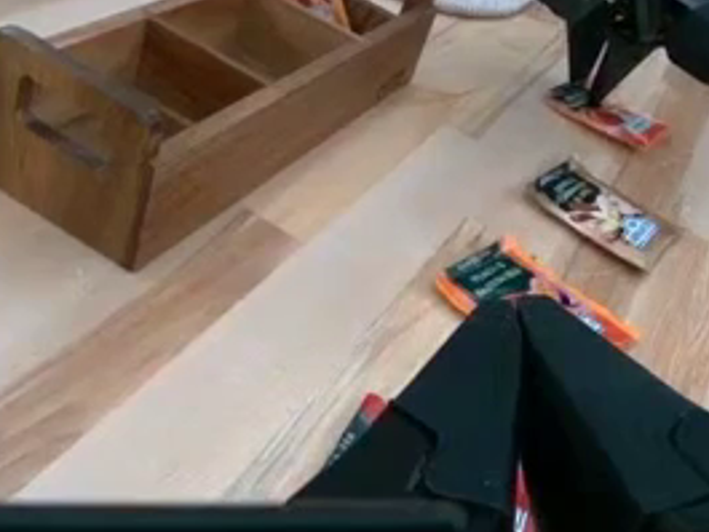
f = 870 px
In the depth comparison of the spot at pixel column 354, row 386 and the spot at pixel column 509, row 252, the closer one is the spot at pixel column 354, row 386.
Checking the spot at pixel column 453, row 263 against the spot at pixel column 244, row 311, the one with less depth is the spot at pixel column 244, row 311.
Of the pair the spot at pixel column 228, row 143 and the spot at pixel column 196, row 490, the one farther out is the spot at pixel column 228, row 143.
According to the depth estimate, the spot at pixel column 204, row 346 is 308 mm from the camera.
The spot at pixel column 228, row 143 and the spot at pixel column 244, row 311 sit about 64 mm from each other.
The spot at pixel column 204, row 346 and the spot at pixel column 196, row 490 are 57 mm apart.
